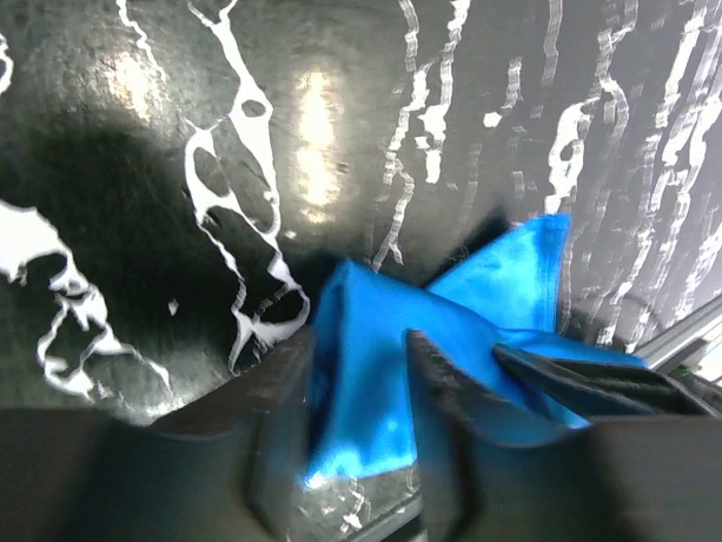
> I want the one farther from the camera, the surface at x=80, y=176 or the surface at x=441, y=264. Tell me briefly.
The farther one is the surface at x=441, y=264.
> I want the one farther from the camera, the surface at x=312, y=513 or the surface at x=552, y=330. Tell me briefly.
The farther one is the surface at x=552, y=330.
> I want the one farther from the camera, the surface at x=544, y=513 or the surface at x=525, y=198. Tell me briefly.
The farther one is the surface at x=525, y=198.
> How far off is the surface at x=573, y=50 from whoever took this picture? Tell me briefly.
Roughly 188 mm from the viewpoint.
